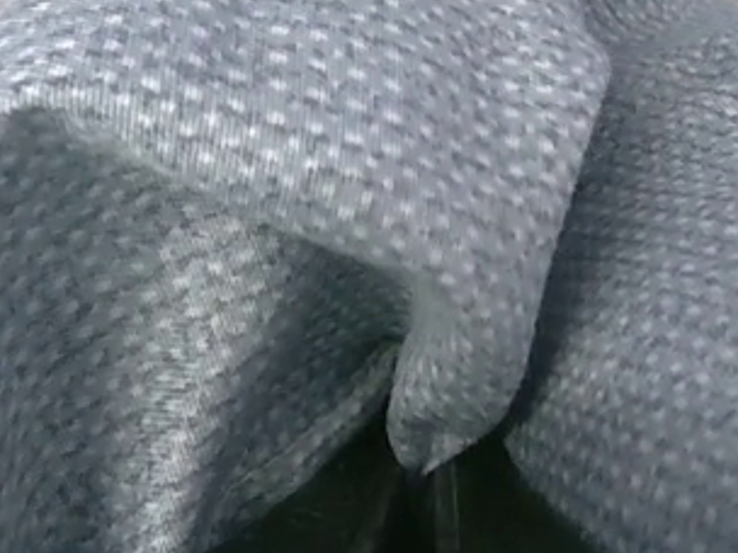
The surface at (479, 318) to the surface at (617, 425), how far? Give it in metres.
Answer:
Close to 0.017 m.
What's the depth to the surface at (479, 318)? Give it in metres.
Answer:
Its depth is about 0.091 m.
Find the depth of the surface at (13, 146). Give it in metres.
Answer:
Around 0.091 m.
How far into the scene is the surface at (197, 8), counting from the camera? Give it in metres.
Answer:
The depth is 0.094 m.
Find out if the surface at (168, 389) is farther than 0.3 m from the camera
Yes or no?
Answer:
No.
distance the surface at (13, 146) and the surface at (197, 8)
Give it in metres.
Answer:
They're about 0.022 m apart.
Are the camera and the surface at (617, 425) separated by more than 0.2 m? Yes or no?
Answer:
No.
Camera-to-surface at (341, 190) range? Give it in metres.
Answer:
I'd say 0.087 m.
